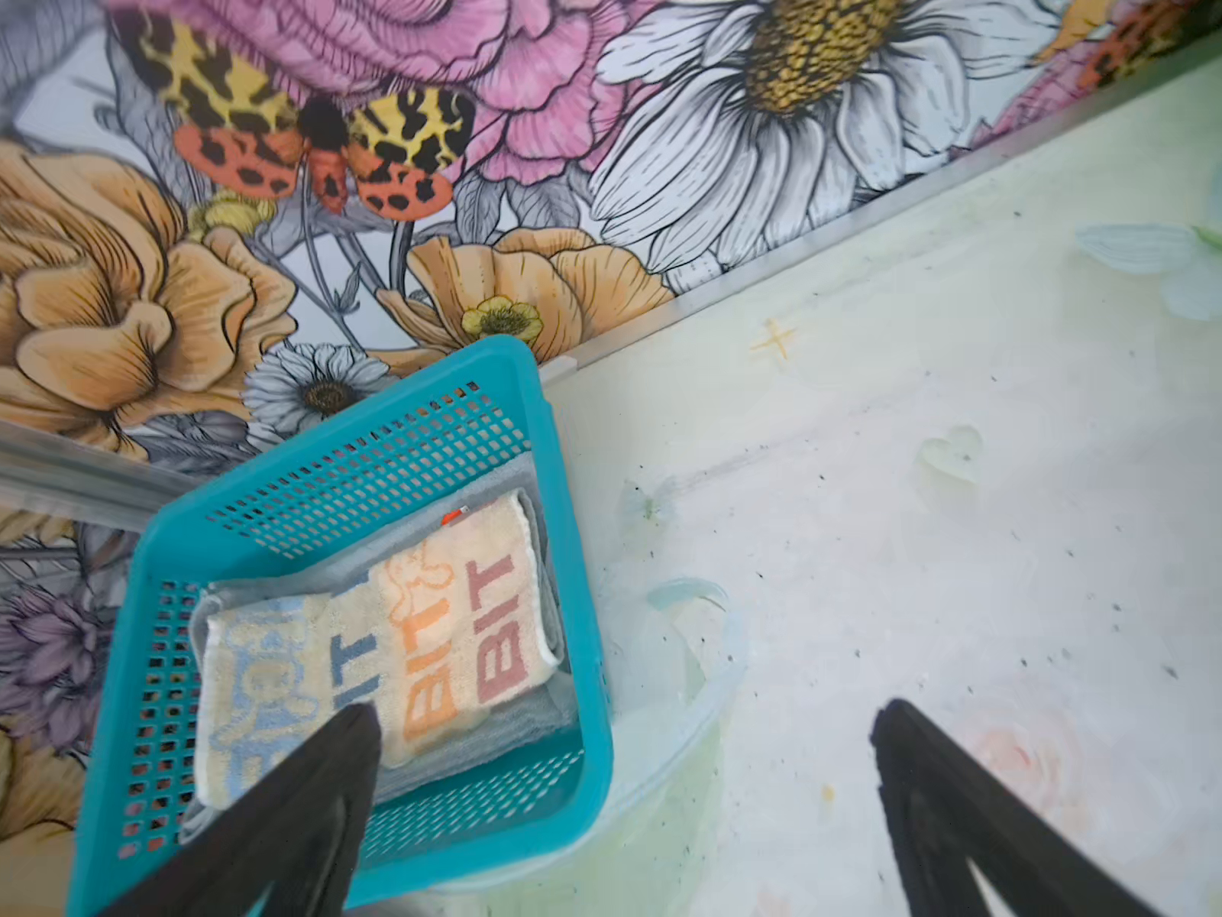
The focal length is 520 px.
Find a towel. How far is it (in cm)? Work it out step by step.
Location: (430, 641)
Endpoints: (199, 732), (540, 594)
Size in the image = √((540 − 199)² + (732 − 594)²) = 368 px
Real size ≈ 23.4 cm
Depth = focal length × real size ÷ size in the image = 520 × 23.4 ÷ 368 = 33.1 cm
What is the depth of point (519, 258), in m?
0.382
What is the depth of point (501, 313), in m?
0.421
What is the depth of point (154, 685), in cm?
36.1
